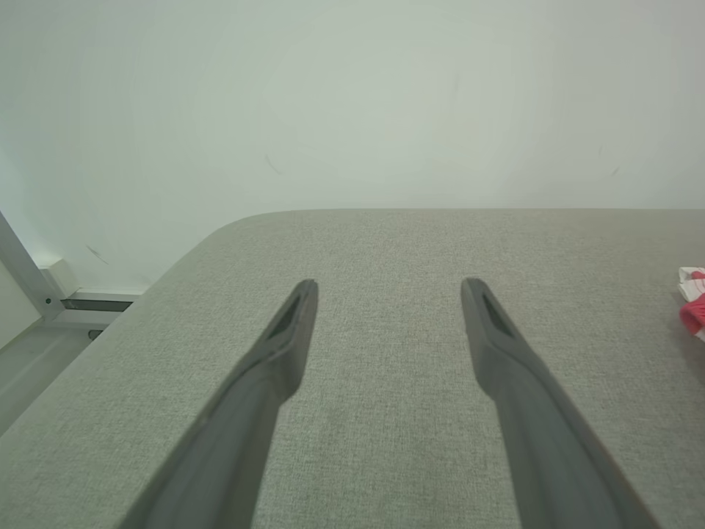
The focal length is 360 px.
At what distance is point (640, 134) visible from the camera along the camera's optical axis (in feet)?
1.69

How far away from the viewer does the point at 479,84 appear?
53.2 cm

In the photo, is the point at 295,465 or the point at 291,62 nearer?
the point at 295,465

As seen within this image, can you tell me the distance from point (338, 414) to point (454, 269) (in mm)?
172

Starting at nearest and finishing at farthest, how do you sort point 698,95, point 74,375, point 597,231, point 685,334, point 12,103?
1. point 685,334
2. point 74,375
3. point 597,231
4. point 698,95
5. point 12,103

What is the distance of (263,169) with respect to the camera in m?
0.67

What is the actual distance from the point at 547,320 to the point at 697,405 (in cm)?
10.1

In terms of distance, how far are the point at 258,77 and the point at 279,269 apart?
1.264ft

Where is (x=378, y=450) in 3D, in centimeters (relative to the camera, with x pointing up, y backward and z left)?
(-10.7, -20.0, -1.5)

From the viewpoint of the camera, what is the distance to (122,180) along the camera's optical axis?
2.439 feet

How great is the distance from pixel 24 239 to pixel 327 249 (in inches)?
35.05

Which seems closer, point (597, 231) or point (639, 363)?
point (639, 363)

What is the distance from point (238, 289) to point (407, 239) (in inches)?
7.11

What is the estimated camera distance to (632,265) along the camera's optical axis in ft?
0.97

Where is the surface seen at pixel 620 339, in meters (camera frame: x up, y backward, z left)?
(-0.052, -0.231, -0.189)

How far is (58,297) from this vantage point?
0.86 meters

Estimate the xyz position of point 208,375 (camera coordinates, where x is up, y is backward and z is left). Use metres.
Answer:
(-0.080, -0.263, 0.104)

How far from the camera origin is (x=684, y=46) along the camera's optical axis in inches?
17.77

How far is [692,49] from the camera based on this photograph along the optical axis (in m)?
0.45

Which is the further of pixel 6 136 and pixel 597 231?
pixel 6 136

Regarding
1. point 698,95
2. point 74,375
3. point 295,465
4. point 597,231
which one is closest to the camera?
point 295,465

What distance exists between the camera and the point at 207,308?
0.34m

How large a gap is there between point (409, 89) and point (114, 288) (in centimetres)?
81.4
